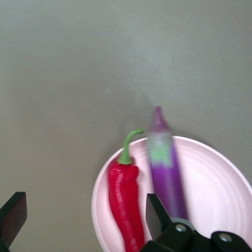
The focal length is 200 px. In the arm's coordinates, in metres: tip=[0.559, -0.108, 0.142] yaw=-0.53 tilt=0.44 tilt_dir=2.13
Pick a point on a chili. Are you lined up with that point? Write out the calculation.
Chili: pixel (125, 202)
Where the gripper would land: (123, 184)
Gap right in the image ≈ 0.000 m
Gap up in the image ≈ -0.023 m
Image right, in the arm's axes = (cos(yaw), sin(yaw)) = (cos(-0.53), sin(-0.53)) = (0.863, -0.506)
Image up, in the arm's axes = (-sin(yaw), cos(yaw)) = (0.506, 0.863)
Move = gap right × image right + gap up × image up = 0.000 × (0.863, -0.506) + (-0.023) × (0.506, 0.863) = (-0.012, -0.020) m
Goal = tip + move = (0.559, -0.108) + (-0.012, -0.020) = (0.547, -0.128) m
Length of the move = √((-0.012)² + (-0.020)²) = 0.023 m
Lined up (within 0.02 m)? 0.023 ≥ 0.02, so no
